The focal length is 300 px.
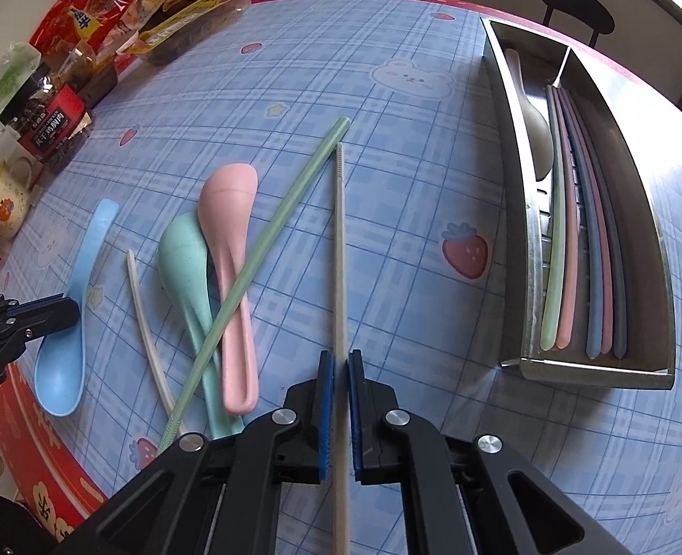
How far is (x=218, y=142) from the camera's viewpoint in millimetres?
193

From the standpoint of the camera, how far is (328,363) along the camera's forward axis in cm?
11.2

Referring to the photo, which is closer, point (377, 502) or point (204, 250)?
point (377, 502)

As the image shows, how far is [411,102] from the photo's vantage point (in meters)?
0.182

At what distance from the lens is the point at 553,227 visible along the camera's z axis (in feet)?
0.446

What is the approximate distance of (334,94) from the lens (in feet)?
0.638

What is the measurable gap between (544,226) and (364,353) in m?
0.121

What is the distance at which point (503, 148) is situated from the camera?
153 mm

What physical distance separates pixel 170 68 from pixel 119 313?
0.328 m

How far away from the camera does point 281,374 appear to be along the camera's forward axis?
0.435ft

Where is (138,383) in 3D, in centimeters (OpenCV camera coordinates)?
(-11.9, 6.2, 13.9)

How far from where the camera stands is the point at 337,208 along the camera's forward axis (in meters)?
0.156

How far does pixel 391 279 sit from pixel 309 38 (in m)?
0.273

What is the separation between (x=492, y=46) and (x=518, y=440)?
24.5 cm

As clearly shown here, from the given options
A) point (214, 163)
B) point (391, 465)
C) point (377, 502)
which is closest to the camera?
point (391, 465)

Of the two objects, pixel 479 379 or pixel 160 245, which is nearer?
pixel 479 379

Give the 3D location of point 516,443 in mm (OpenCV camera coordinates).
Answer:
(81, 76, 106)

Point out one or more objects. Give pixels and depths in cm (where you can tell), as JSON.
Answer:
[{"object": "paper cup", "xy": [0, 201]}, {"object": "round table", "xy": [292, 79], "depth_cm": 21.0}]
